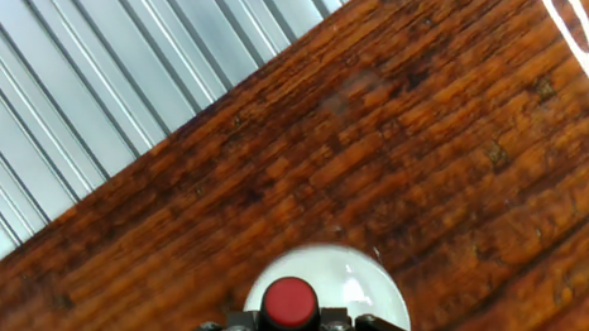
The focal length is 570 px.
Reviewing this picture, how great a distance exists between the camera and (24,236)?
606 millimetres

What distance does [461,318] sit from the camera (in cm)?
59.3

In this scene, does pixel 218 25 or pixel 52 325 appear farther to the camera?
pixel 52 325

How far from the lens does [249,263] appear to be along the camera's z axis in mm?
597

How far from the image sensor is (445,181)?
1.896 feet

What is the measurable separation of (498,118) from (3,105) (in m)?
0.505

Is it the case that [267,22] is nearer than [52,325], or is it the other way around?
[267,22]

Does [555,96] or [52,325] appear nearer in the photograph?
[555,96]

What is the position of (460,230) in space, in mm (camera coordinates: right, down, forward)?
(170, 66, 583)

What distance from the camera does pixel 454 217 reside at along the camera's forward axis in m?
0.582

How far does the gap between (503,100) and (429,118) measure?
0.242 ft

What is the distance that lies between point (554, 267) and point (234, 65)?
0.384 meters

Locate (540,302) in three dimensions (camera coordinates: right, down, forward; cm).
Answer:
(25.2, 14.1, 58.7)

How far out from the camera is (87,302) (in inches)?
23.97

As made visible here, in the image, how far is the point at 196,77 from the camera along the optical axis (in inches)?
22.86

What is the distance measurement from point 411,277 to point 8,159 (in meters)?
0.438

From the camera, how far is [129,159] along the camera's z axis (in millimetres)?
593

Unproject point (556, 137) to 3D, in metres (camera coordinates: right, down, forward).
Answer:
(0.259, -0.028, 0.567)

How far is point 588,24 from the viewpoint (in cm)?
55.2

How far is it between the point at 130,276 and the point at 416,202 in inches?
12.17

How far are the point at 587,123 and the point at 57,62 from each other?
534 mm
